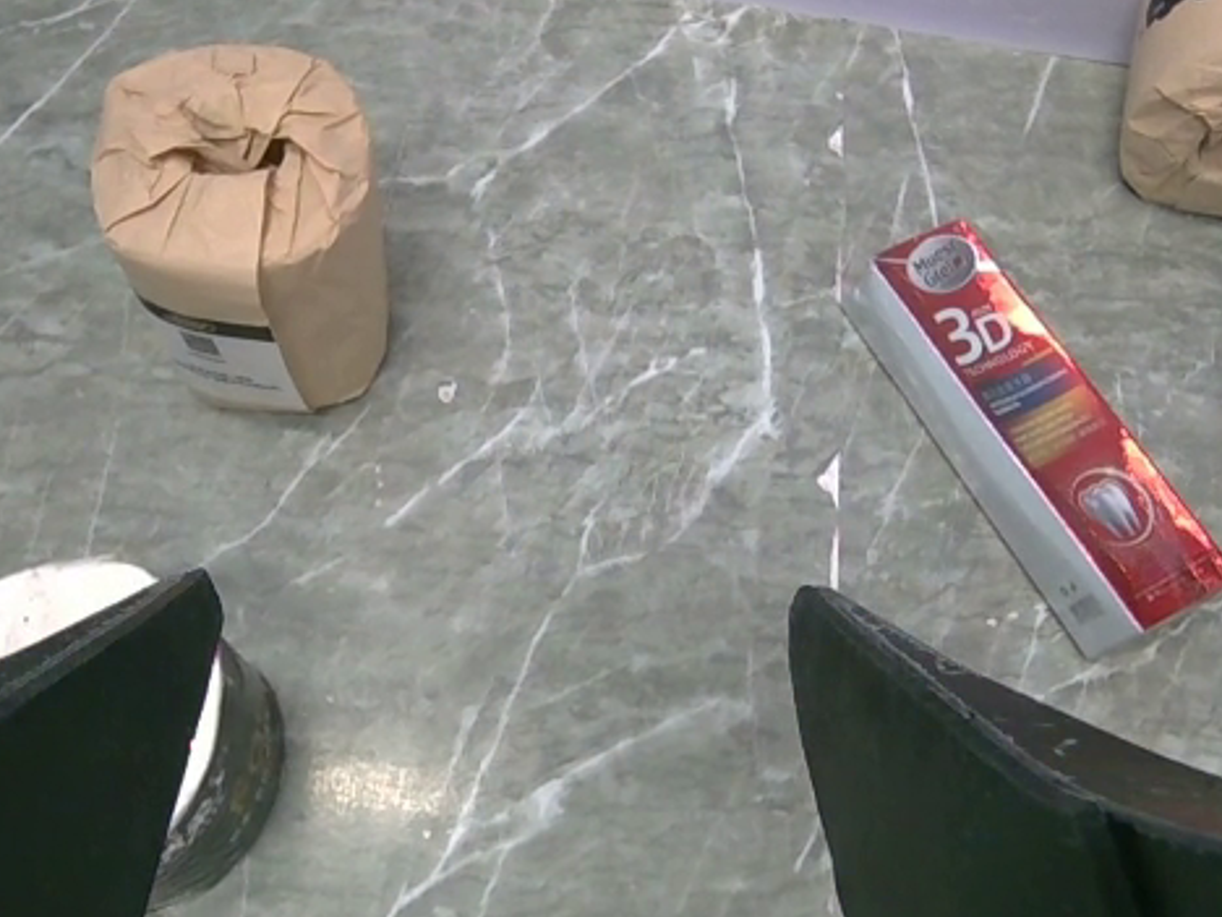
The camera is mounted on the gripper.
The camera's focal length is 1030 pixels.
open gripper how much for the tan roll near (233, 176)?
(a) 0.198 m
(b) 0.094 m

b

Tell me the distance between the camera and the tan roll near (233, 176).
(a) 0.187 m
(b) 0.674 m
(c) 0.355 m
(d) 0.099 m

c

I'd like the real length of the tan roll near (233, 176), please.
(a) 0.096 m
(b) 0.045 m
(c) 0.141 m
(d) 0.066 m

c

